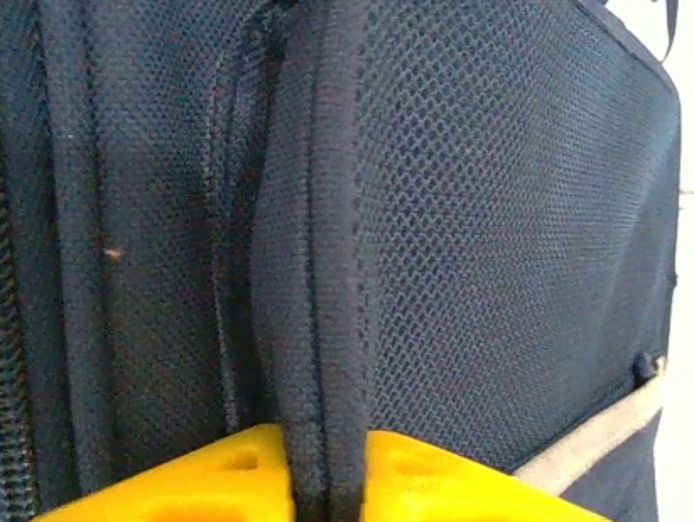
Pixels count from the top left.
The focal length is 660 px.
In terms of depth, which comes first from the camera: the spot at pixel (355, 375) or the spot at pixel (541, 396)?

The spot at pixel (355, 375) is in front.

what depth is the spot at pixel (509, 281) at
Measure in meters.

I'd estimate 0.130 m.

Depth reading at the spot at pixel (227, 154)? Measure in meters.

It's 0.097 m away.

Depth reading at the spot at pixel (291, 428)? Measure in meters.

I'd say 0.078 m.

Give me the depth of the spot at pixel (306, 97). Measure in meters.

Approximately 0.083 m.

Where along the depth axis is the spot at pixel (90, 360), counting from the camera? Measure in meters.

It's roughly 0.086 m from the lens.

